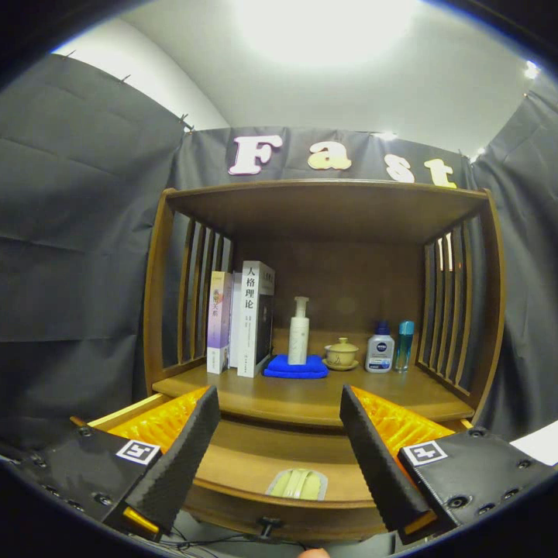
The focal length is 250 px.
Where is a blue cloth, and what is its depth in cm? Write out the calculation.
Position in the image: (306, 370)
Edges: (267, 366), (326, 367)
Apparent span = sqrt((326 - 267)^2 + (367 - 366)^2) = 59 px
Real span ≈ 12.2 cm
Distance from the camera = focal length * real span / apparent span = 250 * 12.2 / 59 = 51.7 cm
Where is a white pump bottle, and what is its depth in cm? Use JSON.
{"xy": [299, 322], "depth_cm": 56.2}
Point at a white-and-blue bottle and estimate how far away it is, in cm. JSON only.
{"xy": [382, 342], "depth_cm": 53.1}
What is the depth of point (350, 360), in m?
0.55
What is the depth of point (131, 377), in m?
0.80
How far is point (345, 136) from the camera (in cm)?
126.9
